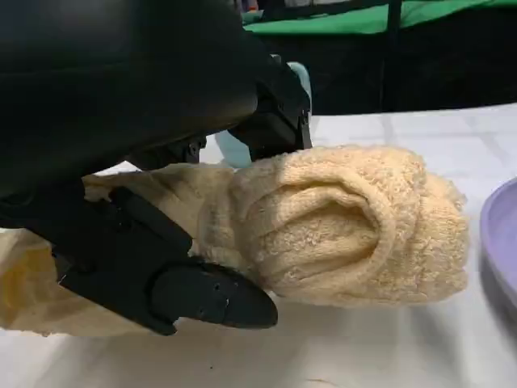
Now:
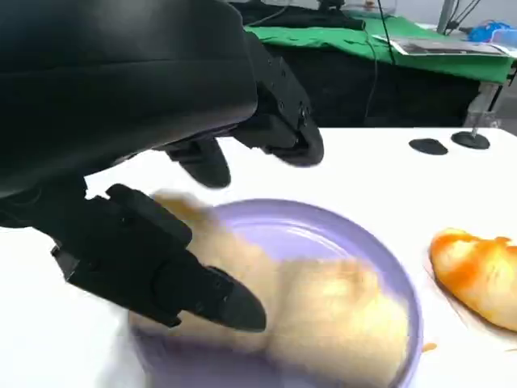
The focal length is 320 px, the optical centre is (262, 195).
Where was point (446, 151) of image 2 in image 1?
out of view
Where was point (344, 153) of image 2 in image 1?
out of view
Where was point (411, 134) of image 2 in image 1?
out of view
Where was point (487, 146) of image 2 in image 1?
out of view
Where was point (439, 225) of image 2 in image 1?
out of view
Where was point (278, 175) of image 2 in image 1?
out of view
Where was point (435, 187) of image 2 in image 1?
out of view
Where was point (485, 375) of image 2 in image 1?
out of view
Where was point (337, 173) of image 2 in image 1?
out of view
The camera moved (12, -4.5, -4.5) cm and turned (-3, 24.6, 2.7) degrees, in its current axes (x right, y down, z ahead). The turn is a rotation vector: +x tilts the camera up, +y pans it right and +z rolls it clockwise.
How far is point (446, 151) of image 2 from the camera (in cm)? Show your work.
In image 1: out of view, so can't triangulate
Estimated depth ≈ 48.5 cm
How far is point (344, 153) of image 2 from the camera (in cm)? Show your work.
In image 1: out of view, so can't triangulate
Estimated depth ≈ 46.4 cm
